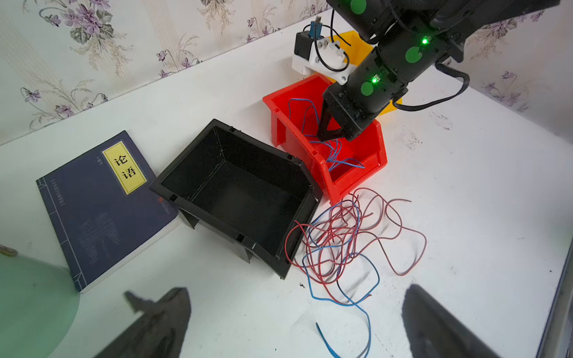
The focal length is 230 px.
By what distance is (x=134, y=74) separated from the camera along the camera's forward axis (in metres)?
0.477

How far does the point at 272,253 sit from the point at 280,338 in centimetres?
8.8

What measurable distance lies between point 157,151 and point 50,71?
8.61 inches

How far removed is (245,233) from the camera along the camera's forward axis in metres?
0.328

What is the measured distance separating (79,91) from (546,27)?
940 millimetres

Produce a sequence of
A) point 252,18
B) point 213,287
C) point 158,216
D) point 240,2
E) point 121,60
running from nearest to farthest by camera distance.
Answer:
point 213,287
point 158,216
point 121,60
point 240,2
point 252,18

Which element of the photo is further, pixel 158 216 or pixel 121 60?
pixel 121 60

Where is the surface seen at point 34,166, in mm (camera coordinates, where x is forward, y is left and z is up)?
(371, 383, 20)

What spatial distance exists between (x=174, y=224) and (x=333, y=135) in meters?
0.252

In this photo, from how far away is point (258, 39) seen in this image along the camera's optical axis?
57.8cm

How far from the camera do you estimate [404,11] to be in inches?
7.90

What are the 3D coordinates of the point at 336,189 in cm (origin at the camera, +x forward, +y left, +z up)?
(32.5, -7.1, -1.3)

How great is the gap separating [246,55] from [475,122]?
0.521 metres

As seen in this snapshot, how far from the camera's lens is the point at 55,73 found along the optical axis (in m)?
0.402

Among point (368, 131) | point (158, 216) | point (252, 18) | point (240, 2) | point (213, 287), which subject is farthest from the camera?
point (252, 18)

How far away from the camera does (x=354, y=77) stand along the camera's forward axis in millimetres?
267

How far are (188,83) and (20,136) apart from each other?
0.289 meters

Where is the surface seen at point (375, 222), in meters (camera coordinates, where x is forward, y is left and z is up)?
(0.347, -0.134, -0.061)

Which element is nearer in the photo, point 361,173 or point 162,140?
point 361,173

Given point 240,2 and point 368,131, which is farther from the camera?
point 240,2

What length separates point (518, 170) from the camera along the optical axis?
40.5 centimetres

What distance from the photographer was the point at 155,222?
0.321m

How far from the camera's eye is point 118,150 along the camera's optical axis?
37.5cm
